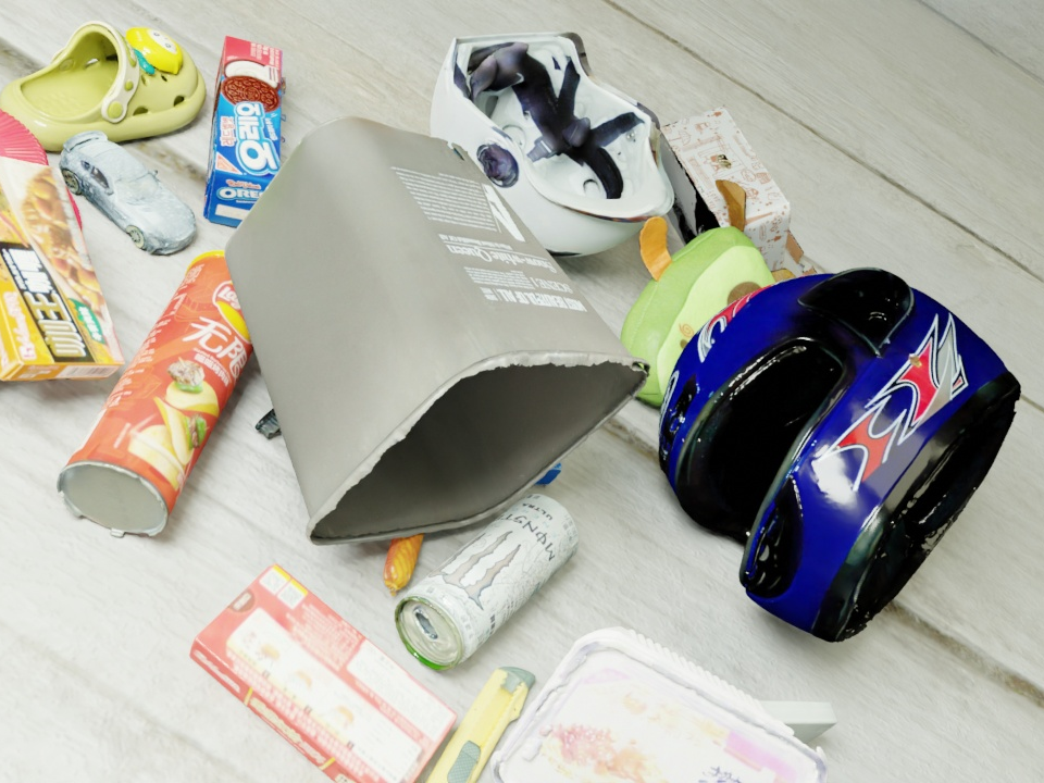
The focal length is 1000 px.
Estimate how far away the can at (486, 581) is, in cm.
68.8
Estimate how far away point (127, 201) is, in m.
0.77
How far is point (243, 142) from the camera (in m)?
0.86
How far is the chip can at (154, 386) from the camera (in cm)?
67.0
